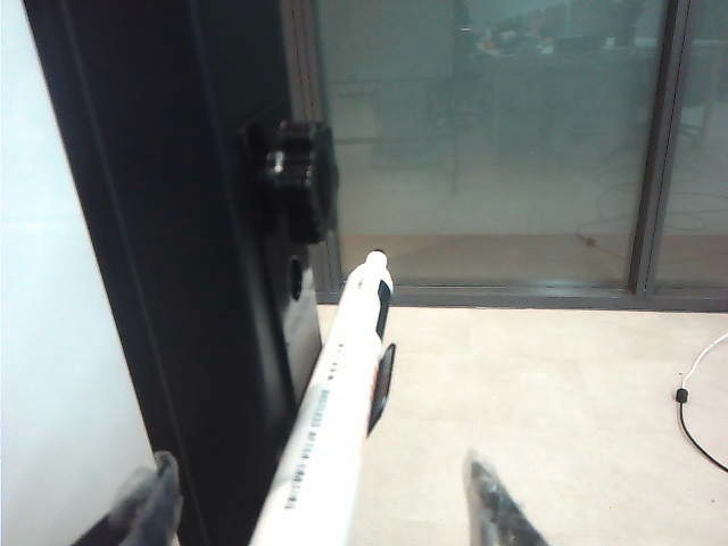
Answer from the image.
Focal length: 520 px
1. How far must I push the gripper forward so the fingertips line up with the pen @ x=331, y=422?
approx. 0.6 cm
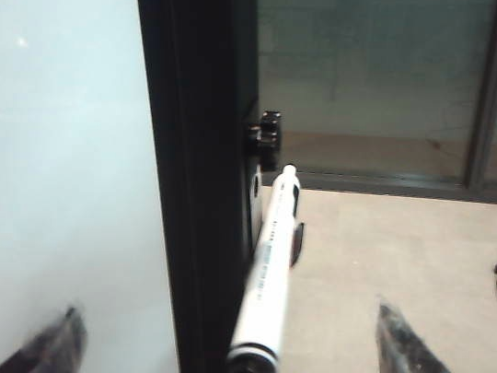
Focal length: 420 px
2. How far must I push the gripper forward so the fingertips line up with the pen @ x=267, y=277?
approx. 4.1 cm
